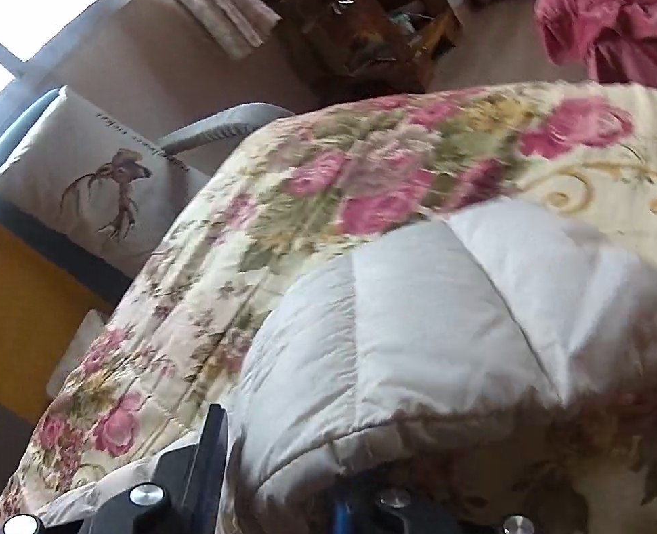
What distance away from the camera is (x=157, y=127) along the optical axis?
52.03 inches

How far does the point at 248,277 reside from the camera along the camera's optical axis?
0.34 metres

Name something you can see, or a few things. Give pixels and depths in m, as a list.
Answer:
- deer-print cushion [106, 181]: 0.864 m
- bedspread [603, 148]: 0.196 m
- cluttered wooden shelf [364, 5]: 1.338 m

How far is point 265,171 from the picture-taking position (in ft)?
1.46

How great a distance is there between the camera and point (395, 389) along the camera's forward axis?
85 millimetres

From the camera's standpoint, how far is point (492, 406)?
79 millimetres

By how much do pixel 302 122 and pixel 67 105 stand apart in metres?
0.75

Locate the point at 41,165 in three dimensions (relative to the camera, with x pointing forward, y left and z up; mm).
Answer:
(787, 644, 259)

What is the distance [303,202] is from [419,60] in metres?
1.42

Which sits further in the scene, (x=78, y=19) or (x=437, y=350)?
(x=78, y=19)

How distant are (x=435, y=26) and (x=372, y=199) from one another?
1667mm

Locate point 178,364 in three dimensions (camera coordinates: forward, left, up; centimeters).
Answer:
(32.9, 12.5, -8.1)

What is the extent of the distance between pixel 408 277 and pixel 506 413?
51mm

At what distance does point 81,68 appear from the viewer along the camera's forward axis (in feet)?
3.79

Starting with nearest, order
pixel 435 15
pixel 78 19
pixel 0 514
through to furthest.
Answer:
pixel 0 514
pixel 78 19
pixel 435 15

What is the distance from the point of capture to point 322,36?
1.47m

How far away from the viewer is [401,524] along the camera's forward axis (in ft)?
0.22

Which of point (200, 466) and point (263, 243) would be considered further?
point (263, 243)
